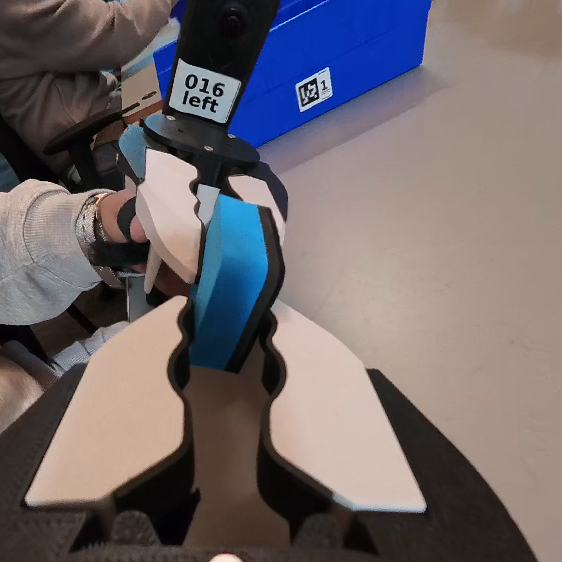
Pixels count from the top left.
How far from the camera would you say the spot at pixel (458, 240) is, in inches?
Approximately 10.6 in
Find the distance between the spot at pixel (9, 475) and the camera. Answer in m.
Approximately 0.057 m
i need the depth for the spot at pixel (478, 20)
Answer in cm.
Approximately 53.6 cm
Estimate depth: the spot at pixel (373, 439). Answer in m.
Approximately 0.076 m
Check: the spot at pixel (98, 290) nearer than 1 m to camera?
No
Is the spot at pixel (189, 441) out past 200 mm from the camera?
No
